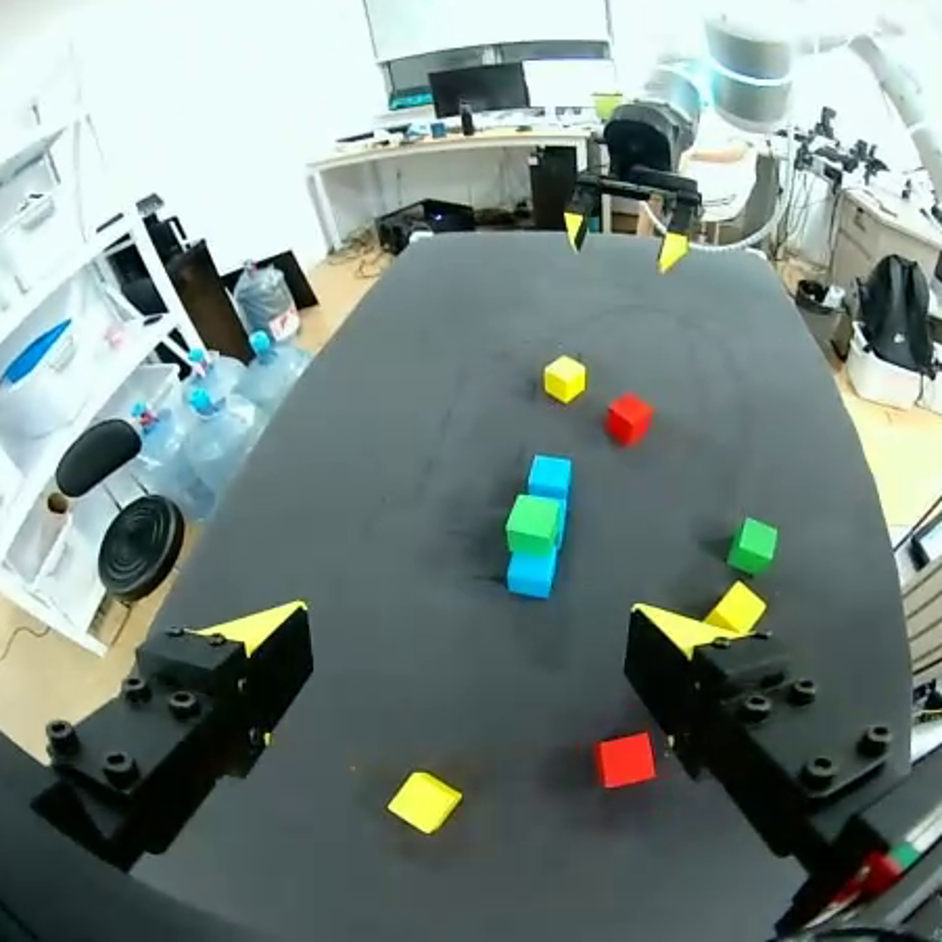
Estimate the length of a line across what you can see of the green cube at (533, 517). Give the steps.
Real span ≈ 3.7 cm
Edges: (528, 552), (536, 498)
Apparent span = √((536 - 528)² + (552 - 498)²) = 55 px
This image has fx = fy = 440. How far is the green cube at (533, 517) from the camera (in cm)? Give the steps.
Depth = focal length × real span / apparent span = 440 × 3.7 / 55 = 29.6 cm
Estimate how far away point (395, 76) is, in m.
2.463
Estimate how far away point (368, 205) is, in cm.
308.2
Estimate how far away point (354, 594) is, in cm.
33.2
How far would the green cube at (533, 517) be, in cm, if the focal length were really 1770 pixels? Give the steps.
Depth = focal length × real span / apparent span = 1770 × 3.7 / 55 = 119.1 cm
